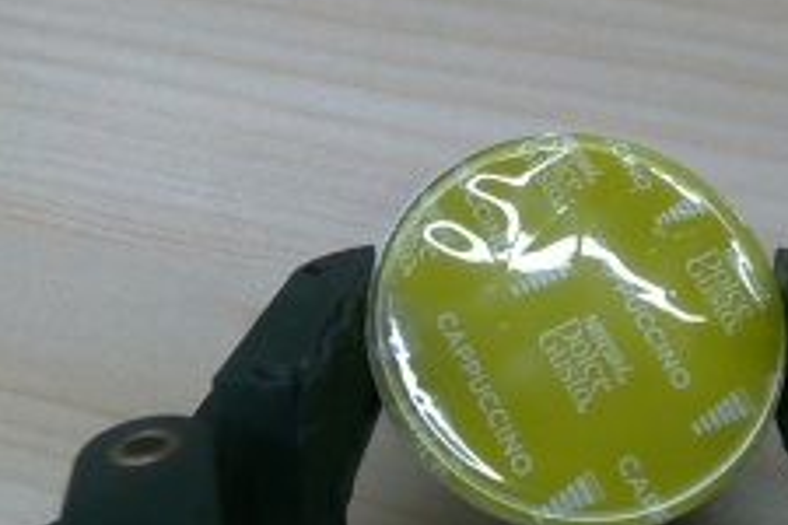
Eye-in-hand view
**What gripper opening do I need for the yellow-green capsule at x=572, y=306 in centimetres?**
4.4 centimetres

